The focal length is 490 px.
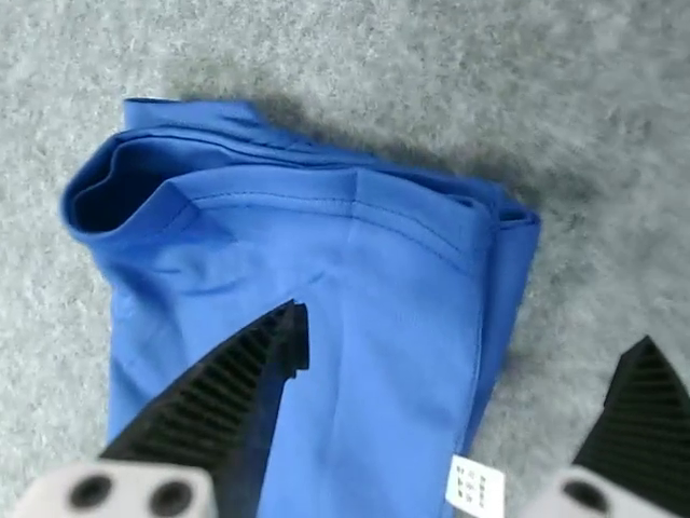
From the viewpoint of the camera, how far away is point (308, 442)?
188 mm

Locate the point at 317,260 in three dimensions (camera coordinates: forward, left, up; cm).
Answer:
(16.6, 0.7, -0.3)

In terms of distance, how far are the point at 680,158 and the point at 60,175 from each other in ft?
0.90

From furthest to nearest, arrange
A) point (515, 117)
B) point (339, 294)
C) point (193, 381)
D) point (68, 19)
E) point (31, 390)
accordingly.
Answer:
point (31, 390), point (68, 19), point (339, 294), point (515, 117), point (193, 381)

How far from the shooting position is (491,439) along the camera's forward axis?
0.521 feet

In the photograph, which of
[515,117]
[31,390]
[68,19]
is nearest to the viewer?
[515,117]

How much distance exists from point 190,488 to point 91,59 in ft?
0.71

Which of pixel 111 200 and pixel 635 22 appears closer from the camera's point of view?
pixel 635 22

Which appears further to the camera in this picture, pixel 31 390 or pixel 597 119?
pixel 31 390

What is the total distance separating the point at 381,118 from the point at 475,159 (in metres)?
0.03

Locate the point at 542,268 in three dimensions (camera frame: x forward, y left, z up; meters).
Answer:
(0.138, -0.057, -0.005)

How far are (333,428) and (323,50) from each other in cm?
13.3

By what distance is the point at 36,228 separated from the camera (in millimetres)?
288

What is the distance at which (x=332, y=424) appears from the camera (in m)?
0.18

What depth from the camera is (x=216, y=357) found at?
0.11 meters

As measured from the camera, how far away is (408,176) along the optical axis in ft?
0.46

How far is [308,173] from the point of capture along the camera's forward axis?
0.15 meters

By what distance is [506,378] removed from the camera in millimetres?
151

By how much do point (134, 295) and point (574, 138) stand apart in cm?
16.2

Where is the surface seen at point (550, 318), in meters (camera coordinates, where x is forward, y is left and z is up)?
(0.140, -0.060, -0.019)

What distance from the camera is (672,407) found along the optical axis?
90 millimetres

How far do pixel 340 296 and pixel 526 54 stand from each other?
9.1 centimetres

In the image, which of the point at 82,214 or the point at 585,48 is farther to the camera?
the point at 82,214
